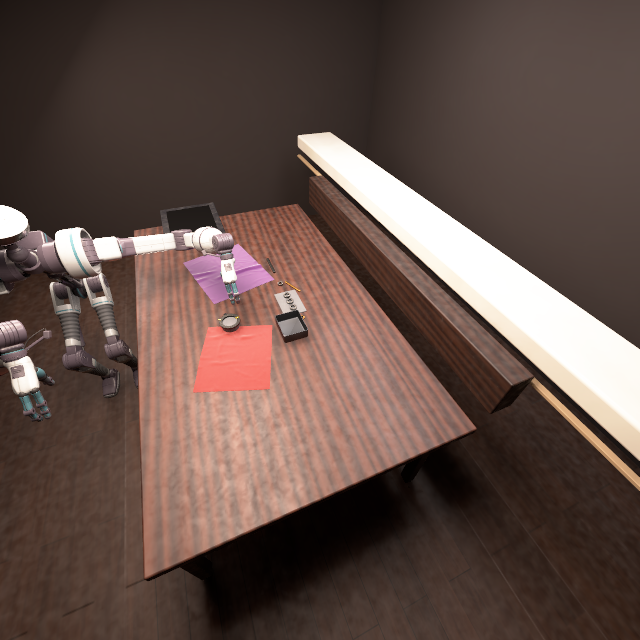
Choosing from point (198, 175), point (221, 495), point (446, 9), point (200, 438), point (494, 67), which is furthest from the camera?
point (198, 175)

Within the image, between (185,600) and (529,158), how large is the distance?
3.128 meters

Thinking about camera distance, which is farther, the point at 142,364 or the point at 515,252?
the point at 515,252

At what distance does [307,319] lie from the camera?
176.2 cm

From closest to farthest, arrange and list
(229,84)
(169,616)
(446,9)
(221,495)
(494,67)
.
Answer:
(221,495) < (169,616) < (494,67) < (446,9) < (229,84)

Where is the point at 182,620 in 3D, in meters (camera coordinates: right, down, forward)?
(-0.614, 1.343, 1.447)

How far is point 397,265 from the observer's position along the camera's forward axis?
175.9cm

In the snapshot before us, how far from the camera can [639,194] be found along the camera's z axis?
5.384ft

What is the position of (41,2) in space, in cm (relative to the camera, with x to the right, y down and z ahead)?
(-191.0, -217.7, 222.0)

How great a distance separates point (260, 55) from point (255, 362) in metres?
2.881

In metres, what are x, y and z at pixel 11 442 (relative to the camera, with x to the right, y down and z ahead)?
(-1.899, 0.754, 1.994)

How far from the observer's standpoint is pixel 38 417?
106.8 cm

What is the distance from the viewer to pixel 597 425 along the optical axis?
214.3 cm

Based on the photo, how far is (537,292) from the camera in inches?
57.02

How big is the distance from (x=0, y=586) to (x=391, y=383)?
2058mm

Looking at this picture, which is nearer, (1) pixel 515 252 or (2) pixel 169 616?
(2) pixel 169 616

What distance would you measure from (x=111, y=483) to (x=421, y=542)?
1733mm

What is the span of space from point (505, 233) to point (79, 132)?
3561mm

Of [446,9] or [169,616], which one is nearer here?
[169,616]

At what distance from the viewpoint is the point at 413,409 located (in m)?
1.390

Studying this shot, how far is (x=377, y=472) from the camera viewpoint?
3.946 feet

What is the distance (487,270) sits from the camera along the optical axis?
5.112 feet

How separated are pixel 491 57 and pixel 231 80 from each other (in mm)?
2118
